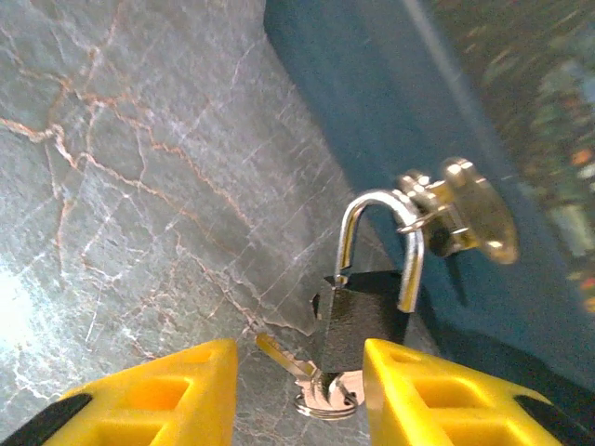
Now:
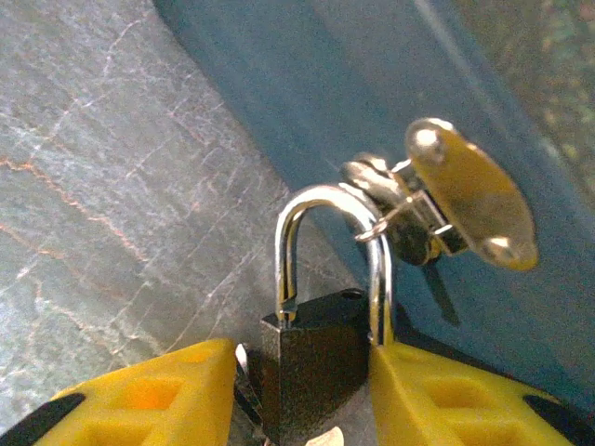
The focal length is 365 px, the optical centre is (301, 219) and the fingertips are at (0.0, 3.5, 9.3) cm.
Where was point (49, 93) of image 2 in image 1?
[194, 96]
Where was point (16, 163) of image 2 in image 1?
[169, 146]
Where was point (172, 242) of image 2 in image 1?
[271, 214]
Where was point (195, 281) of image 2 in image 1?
[286, 246]
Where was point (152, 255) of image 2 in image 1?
[257, 223]
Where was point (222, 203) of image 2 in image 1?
[311, 189]
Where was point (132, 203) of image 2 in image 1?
[245, 183]
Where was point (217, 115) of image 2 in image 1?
[312, 119]
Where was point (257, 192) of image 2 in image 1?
[338, 183]
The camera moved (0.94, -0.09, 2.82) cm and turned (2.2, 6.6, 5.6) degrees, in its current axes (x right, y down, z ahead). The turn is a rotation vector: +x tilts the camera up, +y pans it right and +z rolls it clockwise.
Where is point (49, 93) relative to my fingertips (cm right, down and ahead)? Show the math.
Match in image 1: (194, 96)
Lens distortion: small
Without the rotation = (194, 96) rotated by (-2.2, -6.6, -5.6) degrees = (137, 120)
Disparity in x = 137 − 49 = 88 px
Pixels from centre = 137 − 301 = -164 px
Depth = (focal length × move right − pixels from centre × move ahead) / disparity = (365 × 0.94 − (-164) × 2.82) / 88 = (343.1 − (-462.48)) / 88 = 805.58 / 88 = 9.2 cm
Right of the camera = (x − centre x) × depth / focal length = (49 − 301) × 9.2 / 365 = -6.4 cm
Down from the camera = (y − centre y) × depth / focal length = (93 − 219) × 9.2 / 365 = -3.2 cm
From the fingertips = (right, down, depth) − fingertips = (-6.4, -3.2, 9.2) − (0.0, 3.5, 9.3) = (-6.4, -6.7, -0.1) cm
Would closing now pinch that exact spot? no
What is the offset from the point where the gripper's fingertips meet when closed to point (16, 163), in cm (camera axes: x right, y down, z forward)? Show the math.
Match in image 1: (169, 146)
Lens distortion: small
Without the rotation = (169, 146) rotated by (-2.2, -6.6, -5.6) degrees = (114, 173)
Disparity in x = 114 − 16 = 98 px
Pixels from centre = 114 − 301 = -187 px
Depth = (focal length × move right − pixels from centre × move ahead) / disparity = (365 × 0.94 − (-187) × 2.82) / 98 = (343.1 − (-527.34)) / 98 = 870.44 / 98 = 8.9 cm
Right of the camera = (x − centre x) × depth / focal length = (16 − 301) × 8.9 / 365 = -6.9 cm
Down from the camera = (y − centre y) × depth / focal length = (163 − 219) × 8.9 / 365 = -1.4 cm
From the fingertips = (right, down, depth) − fingertips = (-6.9, -1.4, 8.9) − (0.0, 3.5, 9.3) = (-6.9, -4.9, -0.4) cm
Would closing now pinch that exact spot? no
